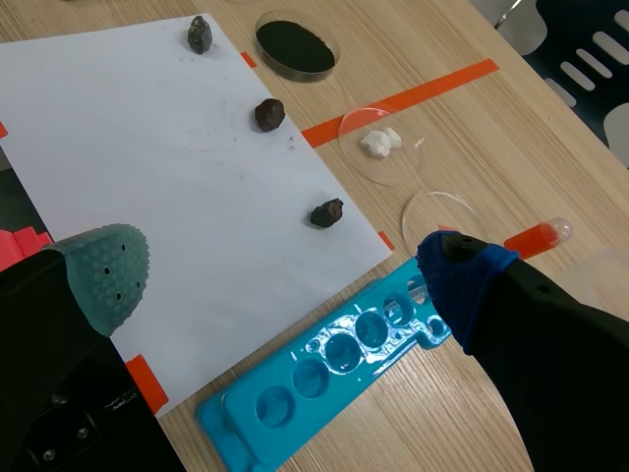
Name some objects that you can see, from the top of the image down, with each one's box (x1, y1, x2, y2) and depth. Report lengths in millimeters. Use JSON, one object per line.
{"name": "black plastic chair", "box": [524, 0, 629, 147], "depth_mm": 842}
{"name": "petri dish with black powder", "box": [256, 10, 340, 82], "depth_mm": 391}
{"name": "white paper sheet", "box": [0, 15, 390, 414], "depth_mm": 292}
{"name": "dark brown rock", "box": [188, 16, 212, 54], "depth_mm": 338}
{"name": "orange tape strip", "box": [303, 59, 498, 148], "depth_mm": 357}
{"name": "dark brown rock", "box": [255, 98, 285, 132], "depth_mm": 324}
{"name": "clear glass petri dish", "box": [338, 104, 425, 186], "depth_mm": 373}
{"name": "white chunk", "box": [383, 128, 402, 149], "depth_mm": 371}
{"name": "white chunk", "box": [361, 131, 391, 158], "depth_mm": 356}
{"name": "clear glass petri dish", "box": [402, 190, 487, 256], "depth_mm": 359}
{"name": "dark brown rock", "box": [310, 199, 344, 228], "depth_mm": 300}
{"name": "test tube", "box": [503, 217, 573, 260], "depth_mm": 287}
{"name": "clear glass petri dish", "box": [552, 249, 629, 322], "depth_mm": 391}
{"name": "blue test tube rack", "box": [197, 259, 450, 472], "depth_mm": 223}
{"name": "orange tape strip", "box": [126, 355, 168, 415], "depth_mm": 231}

